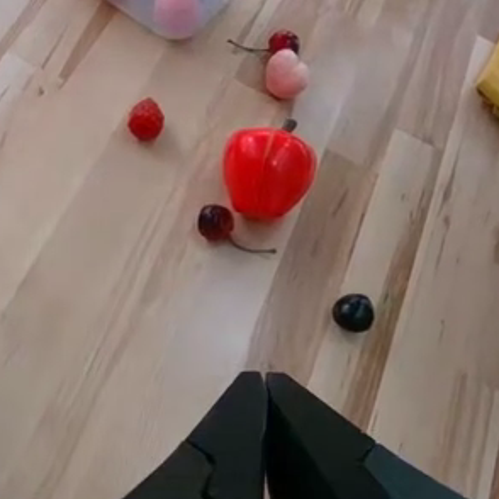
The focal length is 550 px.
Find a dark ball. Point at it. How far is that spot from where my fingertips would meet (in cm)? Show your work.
Where the fingertips would meet: at (273, 401), depth ~ 11.0 cm
Dark ball: at (353, 313), depth ~ 33.7 cm
Forward = object depth - fingertip depth = 33.7 - 11.0 = 22.7 cm
Right of the fingertips ~ 7.0 cm
Down from the fingertips ~ -1.4 cm
Total distance = sqrt(forward**2 + right**2 + down**2) = sqrt(22.7**2 + 7.0**2 + (-1.4)**2) = 23.8 cm
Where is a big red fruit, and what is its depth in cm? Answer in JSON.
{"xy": [269, 173], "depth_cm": 32.6}
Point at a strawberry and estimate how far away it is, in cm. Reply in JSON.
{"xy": [146, 119], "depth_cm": 34.9}
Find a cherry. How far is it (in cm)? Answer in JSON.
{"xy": [218, 223], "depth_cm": 33.7}
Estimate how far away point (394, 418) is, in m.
0.341
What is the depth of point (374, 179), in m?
0.400
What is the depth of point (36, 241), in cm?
32.4
